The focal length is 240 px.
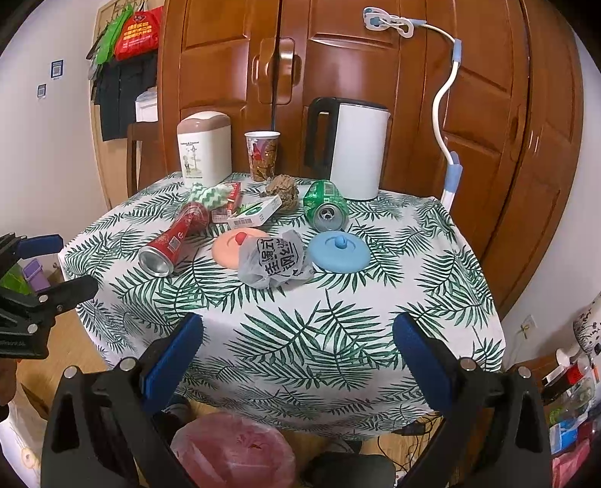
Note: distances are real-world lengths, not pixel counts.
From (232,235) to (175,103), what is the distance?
0.554 metres

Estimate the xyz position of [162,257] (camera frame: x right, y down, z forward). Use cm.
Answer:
(-17.1, 1.6, 25.6)

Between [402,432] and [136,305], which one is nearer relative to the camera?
[136,305]

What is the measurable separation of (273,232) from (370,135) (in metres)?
0.289

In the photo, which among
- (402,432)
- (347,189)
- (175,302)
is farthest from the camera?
(402,432)

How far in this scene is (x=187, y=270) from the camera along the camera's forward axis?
297 mm

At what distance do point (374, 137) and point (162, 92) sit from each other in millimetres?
661

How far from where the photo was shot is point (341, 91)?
503 millimetres

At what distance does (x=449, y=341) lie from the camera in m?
0.217

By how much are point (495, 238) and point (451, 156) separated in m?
0.442

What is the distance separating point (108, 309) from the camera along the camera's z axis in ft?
1.020

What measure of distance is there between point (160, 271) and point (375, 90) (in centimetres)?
60.8

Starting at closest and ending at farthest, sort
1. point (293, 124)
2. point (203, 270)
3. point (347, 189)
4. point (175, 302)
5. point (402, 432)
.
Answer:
point (175, 302)
point (203, 270)
point (347, 189)
point (293, 124)
point (402, 432)

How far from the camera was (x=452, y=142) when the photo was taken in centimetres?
51.1

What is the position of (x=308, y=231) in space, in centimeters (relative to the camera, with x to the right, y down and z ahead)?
(1.3, -2.2, 39.9)

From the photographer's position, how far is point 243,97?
0.540m

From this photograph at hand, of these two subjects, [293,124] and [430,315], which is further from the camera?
[293,124]

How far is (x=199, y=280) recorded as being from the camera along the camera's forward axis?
284 mm

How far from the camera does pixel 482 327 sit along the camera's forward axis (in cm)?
22.7

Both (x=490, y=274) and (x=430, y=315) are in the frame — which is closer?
(x=430, y=315)

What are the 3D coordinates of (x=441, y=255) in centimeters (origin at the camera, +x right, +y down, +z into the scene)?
(24.3, 1.9, 35.3)

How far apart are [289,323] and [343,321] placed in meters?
0.059

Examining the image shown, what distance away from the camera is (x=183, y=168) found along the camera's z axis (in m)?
0.516
